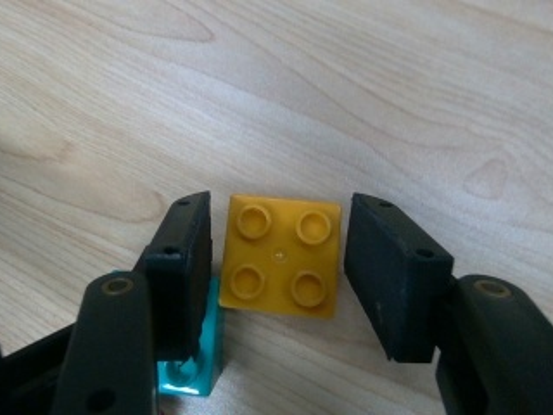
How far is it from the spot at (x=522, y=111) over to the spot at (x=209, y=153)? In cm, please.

Roughly 10.4 centimetres in a straight line.

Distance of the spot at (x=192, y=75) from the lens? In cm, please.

13.2 centimetres.

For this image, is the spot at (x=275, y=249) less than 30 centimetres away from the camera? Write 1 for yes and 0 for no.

1

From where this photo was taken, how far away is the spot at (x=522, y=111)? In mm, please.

The spot at (x=522, y=111) sits about 130 millimetres away.

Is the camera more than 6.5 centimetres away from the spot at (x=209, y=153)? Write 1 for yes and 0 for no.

1

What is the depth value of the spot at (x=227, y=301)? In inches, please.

3.7 inches.

